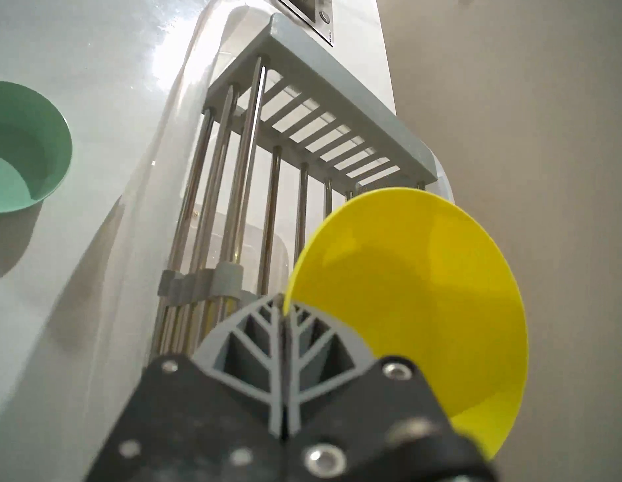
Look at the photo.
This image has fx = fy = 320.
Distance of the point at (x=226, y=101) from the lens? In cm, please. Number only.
21.1
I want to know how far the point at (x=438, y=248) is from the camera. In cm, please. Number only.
19.2
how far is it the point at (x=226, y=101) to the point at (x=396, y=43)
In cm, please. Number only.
139.8
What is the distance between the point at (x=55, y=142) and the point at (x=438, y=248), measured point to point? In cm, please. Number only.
32.5
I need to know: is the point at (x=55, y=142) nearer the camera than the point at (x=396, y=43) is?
Yes
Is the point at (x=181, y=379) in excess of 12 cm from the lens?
No
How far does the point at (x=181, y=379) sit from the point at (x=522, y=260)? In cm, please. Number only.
94.8
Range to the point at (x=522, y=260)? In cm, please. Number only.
81.9
